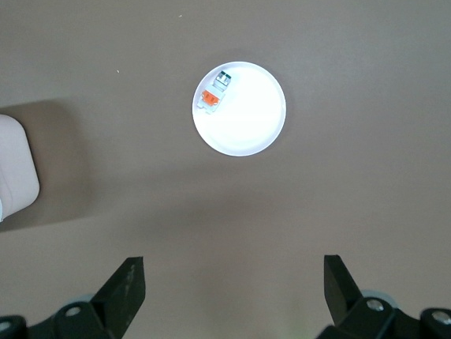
The small round white plate at (246, 123) — how wide is it in reality, in cm? Answer: about 18.4 centimetres
What's the distance to the small round white plate at (246, 123) from the camera position, in cm? Answer: about 61.8 centimetres
